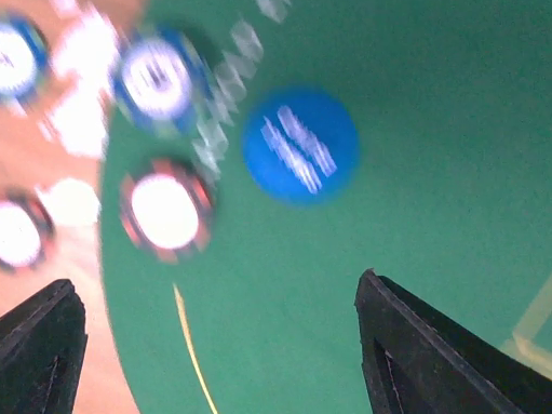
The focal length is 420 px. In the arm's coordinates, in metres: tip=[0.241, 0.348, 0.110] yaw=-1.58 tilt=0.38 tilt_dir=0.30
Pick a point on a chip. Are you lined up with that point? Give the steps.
Chip: pixel (165, 203)
Where the gripper would land: (245, 209)
Gap right in the image ≈ -0.033 m
Gap up in the image ≈ 0.005 m
Image right, in the arm's axes = (cos(yaw), sin(yaw)) = (cos(-1.58), sin(-1.58)) = (-0.009, -1.000)
Image up, in the arm's axes = (-sin(yaw), cos(yaw)) = (1.000, -0.009)
Move = gap right · image right + gap up · image up = -0.033 · (-0.009, -1.000) + 0.005 · (1.000, -0.009) = (0.005, 0.033) m
Target = tip + move = (0.241, 0.348) + (0.005, 0.033) = (0.246, 0.381) m
Distance to move = √(0.005² + 0.033²) = 0.033 m
Lined up (within 0.02 m)? 0.033 ≥ 0.02, so no
